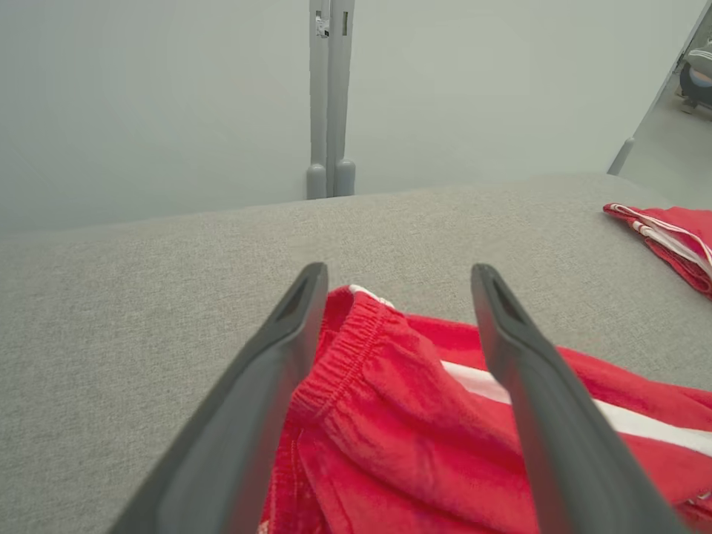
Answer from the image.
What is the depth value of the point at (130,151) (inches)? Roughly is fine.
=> 22in
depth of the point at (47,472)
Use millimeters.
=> 184mm
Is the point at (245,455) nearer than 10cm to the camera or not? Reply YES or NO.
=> YES
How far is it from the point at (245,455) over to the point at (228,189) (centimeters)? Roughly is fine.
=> 65cm
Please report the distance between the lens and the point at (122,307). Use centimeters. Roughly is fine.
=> 26cm
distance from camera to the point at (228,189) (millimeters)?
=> 659mm
